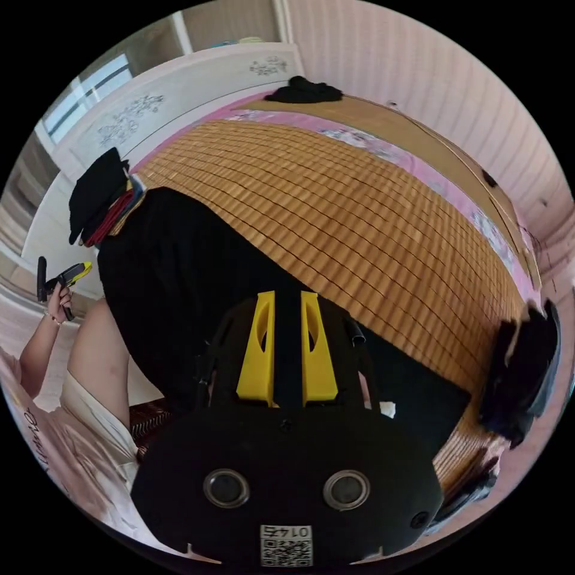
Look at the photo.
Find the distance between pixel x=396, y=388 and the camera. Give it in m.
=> Approximately 0.23m
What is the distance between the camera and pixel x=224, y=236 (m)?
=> Approximately 0.33m
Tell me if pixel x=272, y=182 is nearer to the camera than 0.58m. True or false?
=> True
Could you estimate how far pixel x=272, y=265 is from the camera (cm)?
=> Approximately 31cm
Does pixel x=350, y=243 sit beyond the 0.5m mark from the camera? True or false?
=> False
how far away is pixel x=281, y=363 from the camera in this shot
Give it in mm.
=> Approximately 259mm
